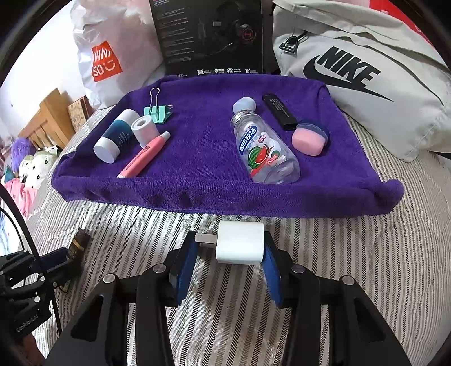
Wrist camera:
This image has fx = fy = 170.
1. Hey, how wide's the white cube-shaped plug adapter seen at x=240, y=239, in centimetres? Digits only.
2.7
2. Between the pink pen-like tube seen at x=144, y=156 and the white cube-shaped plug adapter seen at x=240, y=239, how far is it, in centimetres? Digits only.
13.5
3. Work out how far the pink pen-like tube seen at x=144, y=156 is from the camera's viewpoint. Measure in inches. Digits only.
6.6
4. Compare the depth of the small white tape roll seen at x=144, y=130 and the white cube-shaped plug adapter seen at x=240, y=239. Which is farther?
small white tape roll
